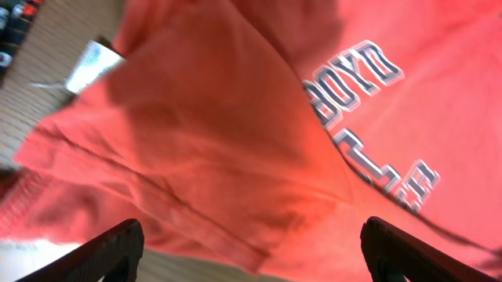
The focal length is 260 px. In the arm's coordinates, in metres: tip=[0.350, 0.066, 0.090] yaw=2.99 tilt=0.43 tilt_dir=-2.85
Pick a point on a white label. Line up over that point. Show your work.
White label: pixel (90, 66)
Going straight down, the gripper lands at: (197, 152)
Error right in the picture: about -0.059 m
Error up in the picture: about 0.061 m
Picture right, in the arm's axes = (cos(yaw), sin(yaw)) = (cos(2.99), sin(2.99)) = (-0.989, 0.151)
Picture up, in the arm's axes = (-sin(yaw), cos(yaw)) = (-0.151, -0.989)
Move = error right * picture right + error up * picture up = -0.059 * (-0.989, 0.151) + 0.061 * (-0.151, -0.989) = (0.049, -0.069) m
Goal = tip + move = (0.350, 0.066) + (0.049, -0.069) = (0.399, -0.003) m
Length of the move = sqrt(0.049^2 + (-0.069)^2) = 0.085 m
Lined up to begin with (within 0.02 m)? 0.085 >= 0.02, so no
